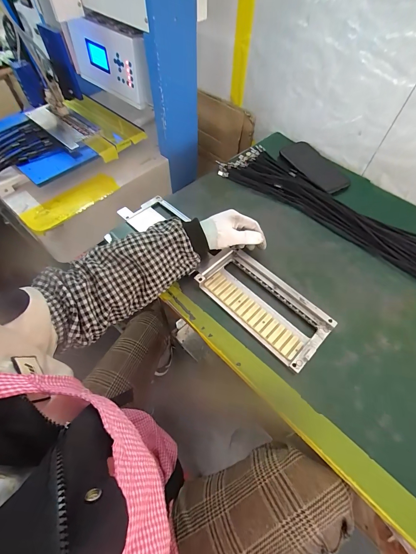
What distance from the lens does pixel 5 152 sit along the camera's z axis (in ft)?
1.863

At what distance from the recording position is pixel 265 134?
646mm

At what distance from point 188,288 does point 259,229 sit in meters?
0.149

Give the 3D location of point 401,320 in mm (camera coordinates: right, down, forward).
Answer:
(290, 65, 391)

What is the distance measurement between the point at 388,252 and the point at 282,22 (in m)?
0.492

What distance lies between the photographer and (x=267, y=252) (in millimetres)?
463

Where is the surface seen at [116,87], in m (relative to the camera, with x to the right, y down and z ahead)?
(-0.222, -0.458, 0.633)

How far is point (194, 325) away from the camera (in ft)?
1.266

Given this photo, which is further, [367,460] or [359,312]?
[359,312]

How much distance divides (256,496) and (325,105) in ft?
2.200

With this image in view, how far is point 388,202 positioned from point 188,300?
1.503 feet

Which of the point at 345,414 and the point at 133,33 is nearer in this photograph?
the point at 345,414

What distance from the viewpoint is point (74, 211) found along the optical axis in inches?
21.99

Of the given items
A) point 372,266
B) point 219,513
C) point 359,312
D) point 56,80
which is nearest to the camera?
point 219,513

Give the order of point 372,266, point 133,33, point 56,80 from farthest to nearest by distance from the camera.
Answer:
point 56,80, point 133,33, point 372,266

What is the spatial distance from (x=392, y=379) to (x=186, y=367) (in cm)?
75.0

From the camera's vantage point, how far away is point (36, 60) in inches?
21.34

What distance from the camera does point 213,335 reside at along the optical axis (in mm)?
374

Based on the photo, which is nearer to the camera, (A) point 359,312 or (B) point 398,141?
(A) point 359,312

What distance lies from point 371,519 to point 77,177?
0.993m

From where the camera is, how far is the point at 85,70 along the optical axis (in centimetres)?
65.8

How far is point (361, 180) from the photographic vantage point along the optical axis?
0.553 meters

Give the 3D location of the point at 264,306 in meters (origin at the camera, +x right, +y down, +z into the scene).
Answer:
(0.085, 0.044, 0.396)
